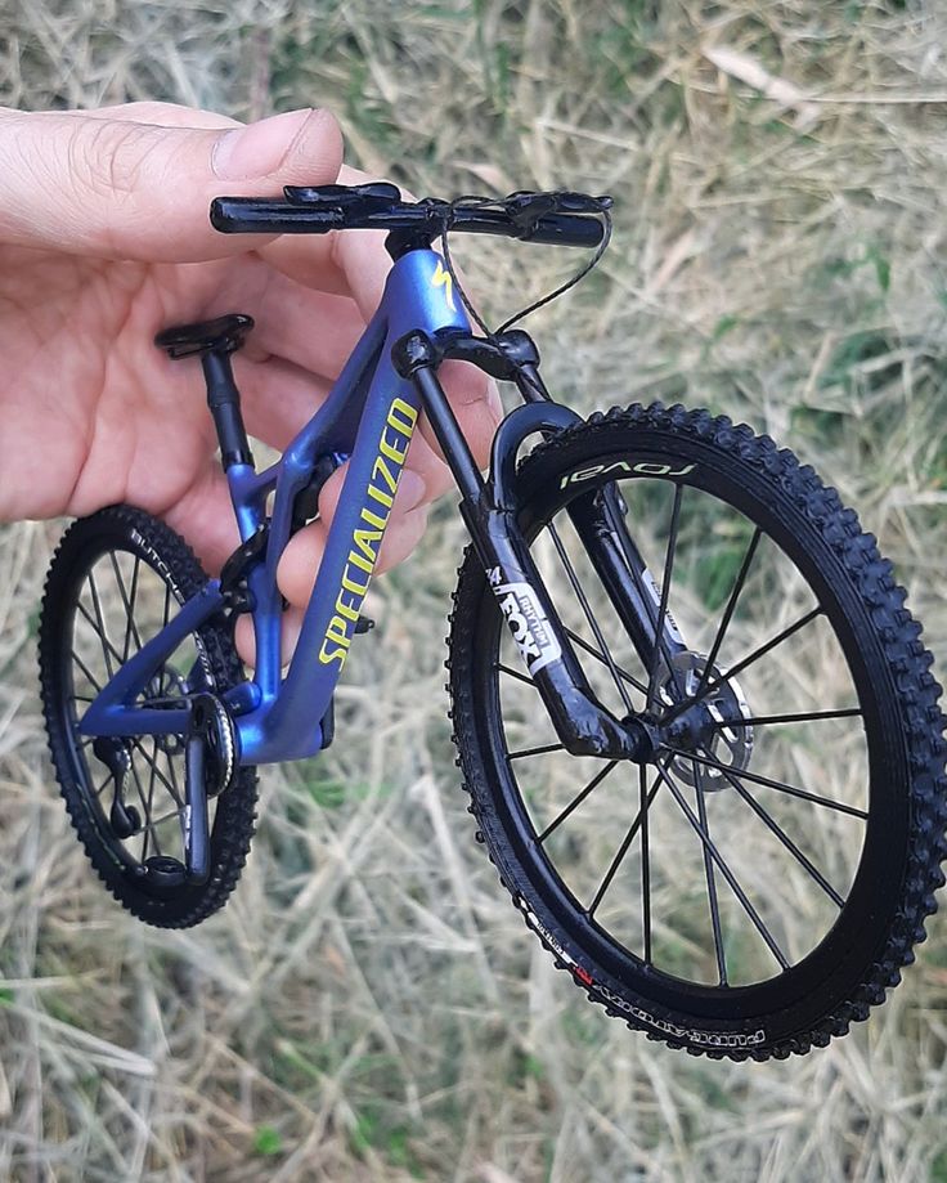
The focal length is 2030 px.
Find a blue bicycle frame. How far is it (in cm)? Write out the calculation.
Pixel: (350, 547)
Endpoints: (176, 733), (443, 269)
Size in pixels = √((443 - 176)² + (733 - 269)²) = 535 px
Real size ≈ 7.6 cm
Depth = focal length × real size / size in pixels = 2030 × 7.6 / 535 = 28.8 cm
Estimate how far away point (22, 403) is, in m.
0.341
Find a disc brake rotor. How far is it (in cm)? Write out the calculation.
Pixel: (708, 724)
Endpoints: (691, 653), (722, 788)
Size in pixels = √((722 - 691)² + (788 - 653)²) = 139 px
Real size ≈ 1.7 cm
Depth = focal length × real size / size in pixels = 2030 × 1.7 / 139 = 24.8 cm
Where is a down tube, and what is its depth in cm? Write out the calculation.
Pixel: (345, 565)
Endpoints: (287, 758), (387, 345)
Size in pixels = √((387 - 287)² + (758 - 345)²) = 425 px
Real size ≈ 5.9 cm
Depth = focal length × real size / size in pixels = 2030 × 5.9 / 425 = 28.2 cm
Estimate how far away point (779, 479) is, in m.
0.237
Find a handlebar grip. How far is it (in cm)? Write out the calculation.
Pixel: (270, 218)
Endpoints: (211, 213), (344, 222)
Size in pixels = √((344 - 211)² + (222 - 213)²) = 133 px
Real size ≈ 1.7 cm
Depth = focal length × real size / size in pixels = 2030 × 1.7 / 133 = 25.9 cm
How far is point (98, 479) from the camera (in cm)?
34.6
